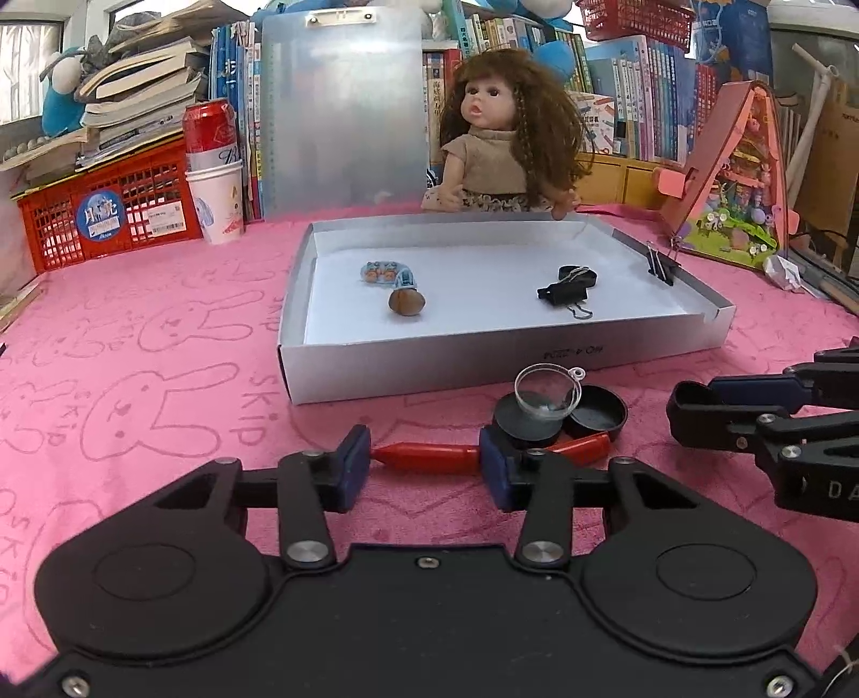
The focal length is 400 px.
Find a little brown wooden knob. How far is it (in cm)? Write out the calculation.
Position in the image: (406, 300)
Edges: (388, 302), (425, 302)
Size in the image = 425 - 388 = 37 px
True size ≈ 2.5 cm
Distance from the camera = focal length * true size / size in the image = 400 * 2.5 / 37 = 27.0 cm
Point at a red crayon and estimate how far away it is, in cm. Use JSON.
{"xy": [429, 457], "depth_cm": 15.4}
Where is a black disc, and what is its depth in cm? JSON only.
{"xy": [523, 425], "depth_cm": 17.5}
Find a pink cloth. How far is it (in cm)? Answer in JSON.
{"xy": [162, 333], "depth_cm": 25.8}
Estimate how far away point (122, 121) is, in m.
0.365
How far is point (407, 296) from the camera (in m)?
0.269
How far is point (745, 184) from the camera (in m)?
0.361
